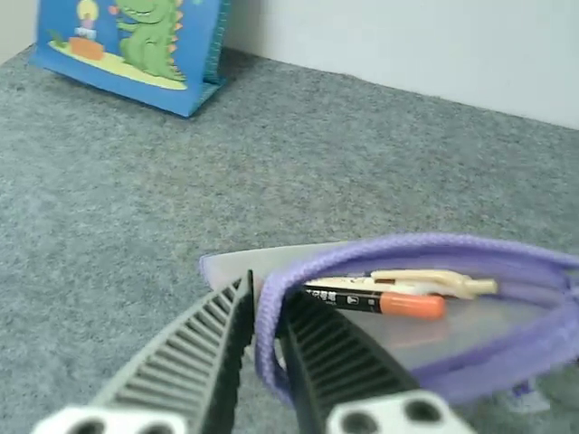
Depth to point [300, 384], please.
0.092 metres.

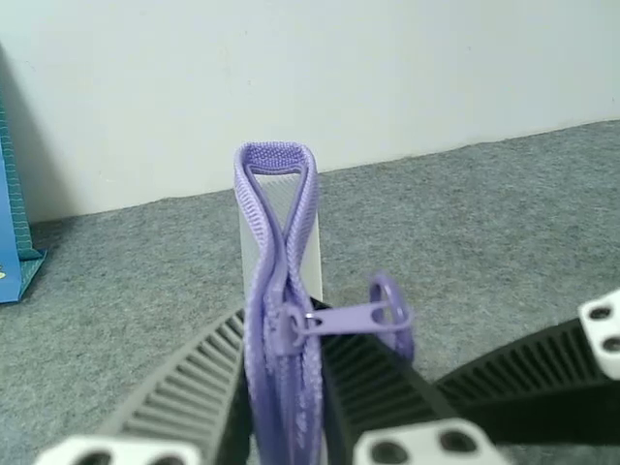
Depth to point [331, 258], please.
0.448 metres.

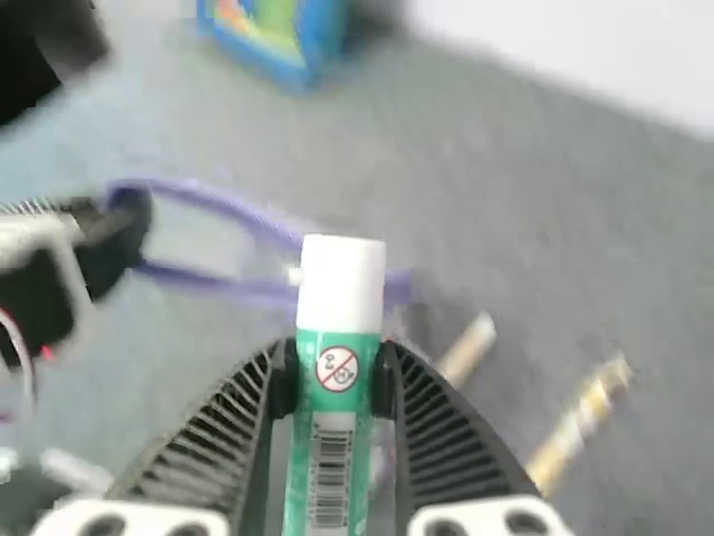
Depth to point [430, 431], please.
0.095 metres.

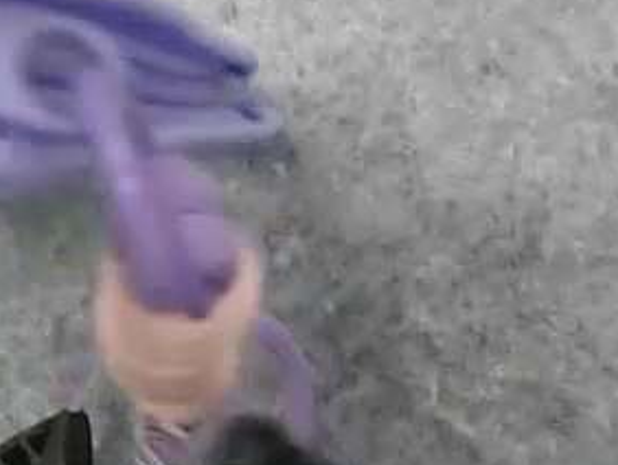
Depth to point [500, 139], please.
0.244 metres.

